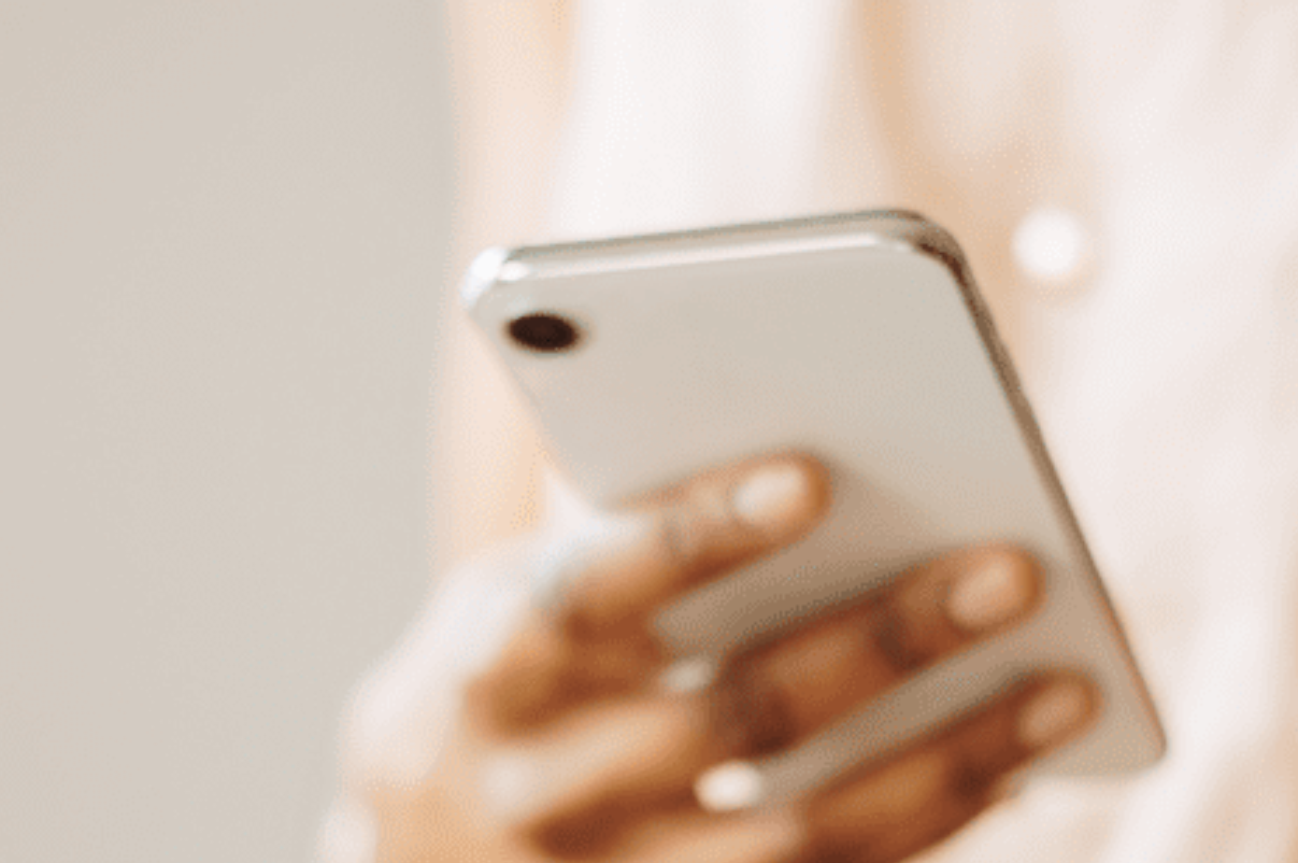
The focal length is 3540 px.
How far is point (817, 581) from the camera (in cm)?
67.6
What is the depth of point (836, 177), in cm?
72.2
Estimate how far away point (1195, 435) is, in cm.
70.9
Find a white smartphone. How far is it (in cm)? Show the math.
Location: (836, 396)
Edge pixels: (503, 247), (1162, 729)
Apparent size = √((1162 − 503)² + (729 − 247)²) = 816 px
True size ≈ 14.3 cm
Distance from the camera = focal length × true size ÷ apparent size = 3540 × 14.3 ÷ 816 = 62.0 cm
